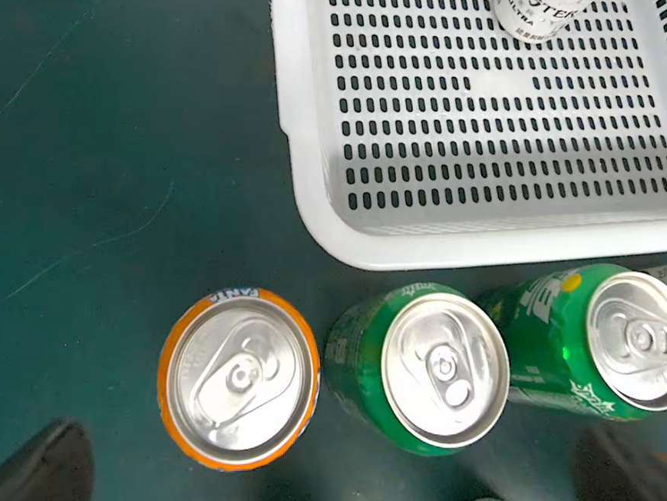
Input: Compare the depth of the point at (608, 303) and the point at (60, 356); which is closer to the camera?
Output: The point at (608, 303)
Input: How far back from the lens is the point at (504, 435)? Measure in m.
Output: 0.332 m
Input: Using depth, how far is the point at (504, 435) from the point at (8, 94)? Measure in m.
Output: 0.361 m
